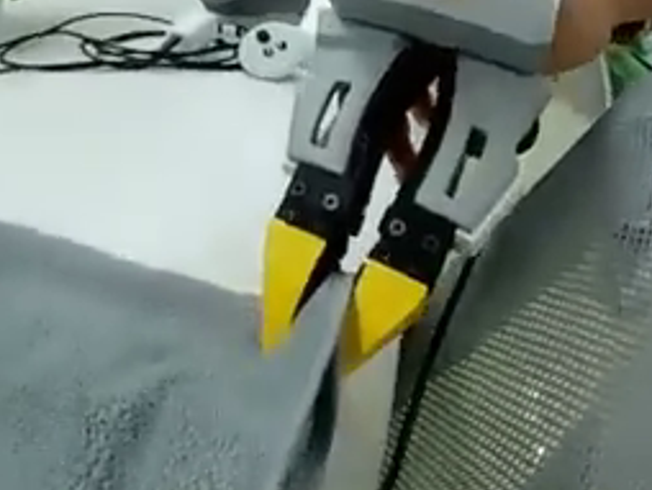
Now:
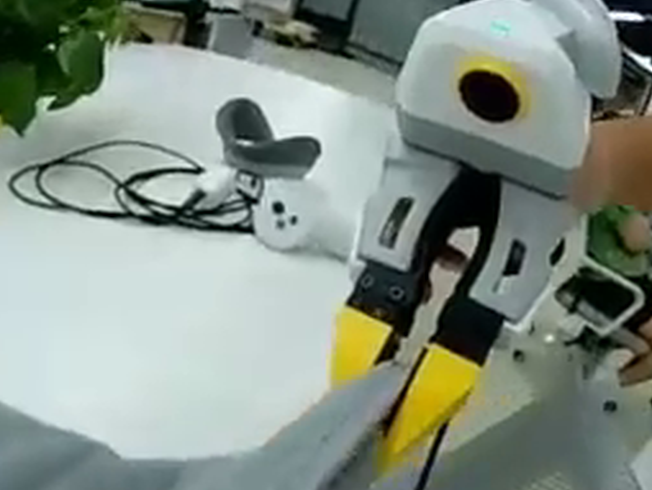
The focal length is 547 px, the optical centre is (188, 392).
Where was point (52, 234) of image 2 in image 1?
[17, 95]
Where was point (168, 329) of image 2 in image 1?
[135, 140]
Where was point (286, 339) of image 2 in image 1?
[281, 142]
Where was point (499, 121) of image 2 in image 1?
moved
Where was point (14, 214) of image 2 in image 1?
out of view
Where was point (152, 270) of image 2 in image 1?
[121, 100]
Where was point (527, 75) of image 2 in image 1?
moved
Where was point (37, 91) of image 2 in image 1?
out of view
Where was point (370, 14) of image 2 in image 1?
out of view
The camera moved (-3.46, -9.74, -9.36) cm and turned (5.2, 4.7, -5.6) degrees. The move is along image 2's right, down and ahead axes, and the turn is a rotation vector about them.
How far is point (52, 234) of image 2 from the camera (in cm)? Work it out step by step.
In image 1: (17, 95)
Lens distortion: too large to triangulate
Estimated depth ≈ 54.2 cm
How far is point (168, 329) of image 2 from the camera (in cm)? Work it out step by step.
In image 1: (135, 140)
Lens distortion: too large to triangulate
Estimated depth ≈ 46.4 cm
